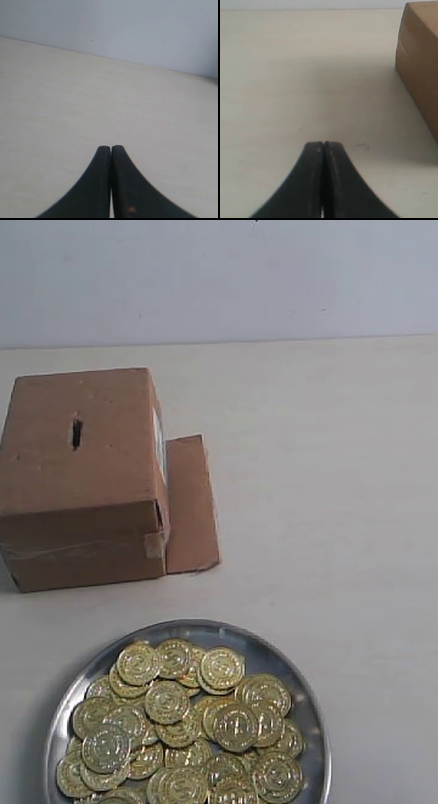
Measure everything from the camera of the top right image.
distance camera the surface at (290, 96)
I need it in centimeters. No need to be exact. 43
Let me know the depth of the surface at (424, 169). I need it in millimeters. 342
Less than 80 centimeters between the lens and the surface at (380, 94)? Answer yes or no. yes
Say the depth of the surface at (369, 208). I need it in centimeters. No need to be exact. 8
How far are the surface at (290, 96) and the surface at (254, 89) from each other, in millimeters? 55
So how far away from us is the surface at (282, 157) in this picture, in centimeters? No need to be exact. 35
